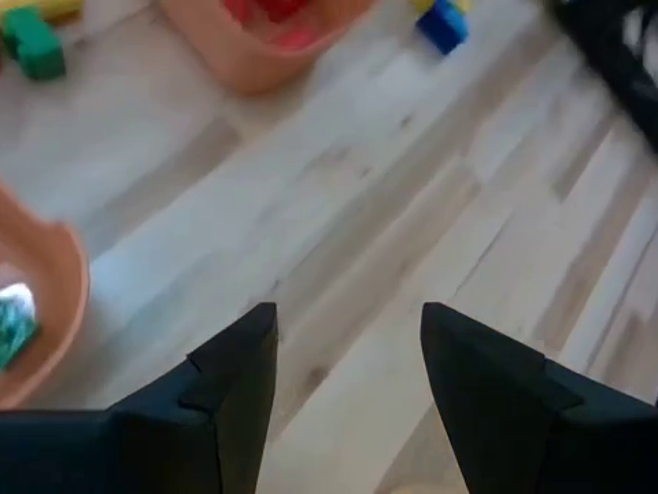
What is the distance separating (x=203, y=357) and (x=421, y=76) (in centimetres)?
44.5

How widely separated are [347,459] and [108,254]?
228 millimetres

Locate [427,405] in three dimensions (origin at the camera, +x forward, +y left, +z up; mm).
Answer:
(376, -82, -133)

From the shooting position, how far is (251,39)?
0.28 metres

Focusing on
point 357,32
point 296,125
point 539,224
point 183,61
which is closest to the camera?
point 183,61

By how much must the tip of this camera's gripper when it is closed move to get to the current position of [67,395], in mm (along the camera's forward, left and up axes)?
(151, 165, -71)

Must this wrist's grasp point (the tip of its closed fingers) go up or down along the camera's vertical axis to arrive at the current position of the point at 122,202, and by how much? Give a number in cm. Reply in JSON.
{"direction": "up", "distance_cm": 5.1}

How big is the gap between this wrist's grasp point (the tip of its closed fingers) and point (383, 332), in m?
0.27

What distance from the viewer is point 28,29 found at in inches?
10.54

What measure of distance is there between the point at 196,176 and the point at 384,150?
178 millimetres

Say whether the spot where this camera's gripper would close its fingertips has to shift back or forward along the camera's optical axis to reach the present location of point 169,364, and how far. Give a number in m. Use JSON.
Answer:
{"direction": "forward", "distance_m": 0.182}

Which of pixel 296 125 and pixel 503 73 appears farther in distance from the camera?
pixel 503 73

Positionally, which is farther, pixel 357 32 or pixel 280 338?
pixel 357 32

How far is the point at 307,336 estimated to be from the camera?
341 millimetres

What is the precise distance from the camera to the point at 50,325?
0.842 feet

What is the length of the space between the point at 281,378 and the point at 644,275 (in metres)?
0.48

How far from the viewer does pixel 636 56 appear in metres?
0.61

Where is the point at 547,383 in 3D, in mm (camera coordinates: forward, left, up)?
(69, -33, -21)

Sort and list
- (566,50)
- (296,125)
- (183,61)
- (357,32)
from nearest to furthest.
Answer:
(183,61), (296,125), (357,32), (566,50)

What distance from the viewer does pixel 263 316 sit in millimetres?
100

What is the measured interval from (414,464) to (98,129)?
1.152 ft

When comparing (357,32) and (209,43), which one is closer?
(209,43)

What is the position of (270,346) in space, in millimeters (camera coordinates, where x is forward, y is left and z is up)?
(96, 13, -22)

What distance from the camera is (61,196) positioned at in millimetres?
283

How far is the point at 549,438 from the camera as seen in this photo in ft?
0.20

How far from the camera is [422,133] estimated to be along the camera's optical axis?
0.44m
